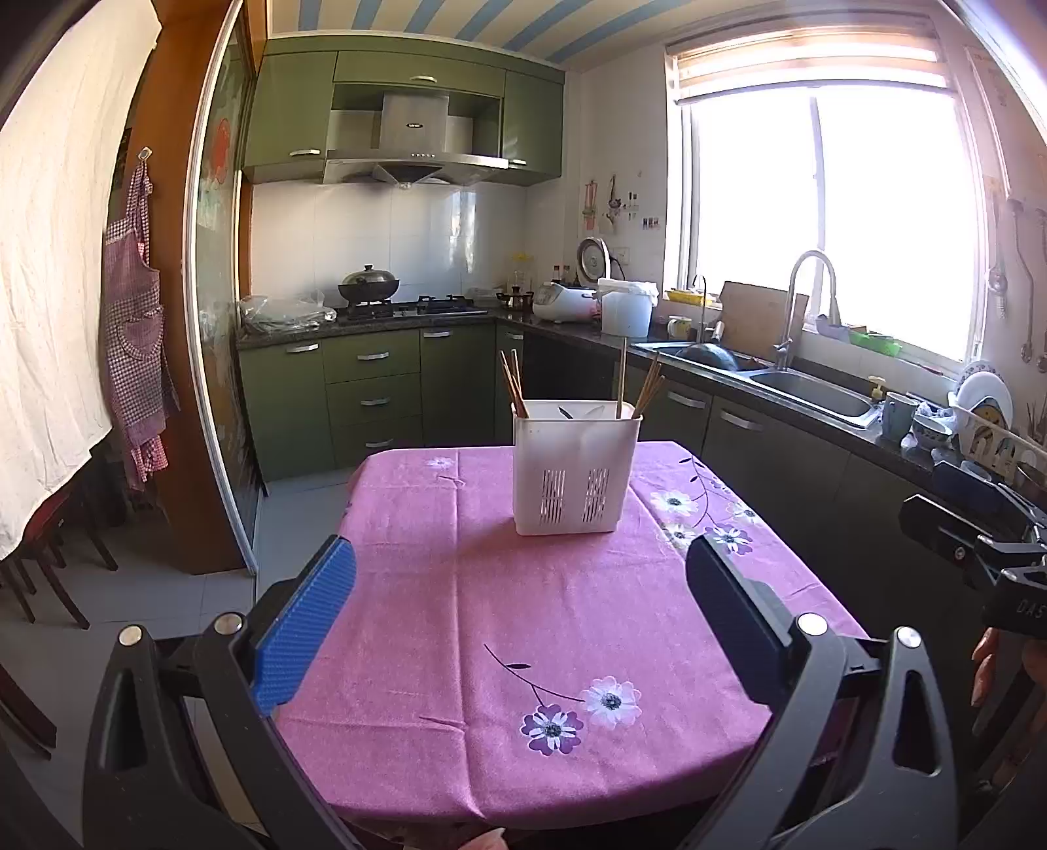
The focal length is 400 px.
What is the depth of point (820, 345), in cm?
109.8
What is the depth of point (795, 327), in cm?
112.1
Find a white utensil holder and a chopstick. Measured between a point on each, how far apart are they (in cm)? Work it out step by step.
White utensil holder: pixel (572, 467), depth ≈ 45.3 cm
Chopstick: pixel (620, 403), depth ≈ 48.1 cm
Gap across the image ≈ 9.8 cm
Depth gap = 48.1 − 45.3 = 2.8 cm
Distance = √(gap across the image² + depth gap²) = √(9.8² + 2.8²) = 10.2 cm
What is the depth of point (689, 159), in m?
1.49
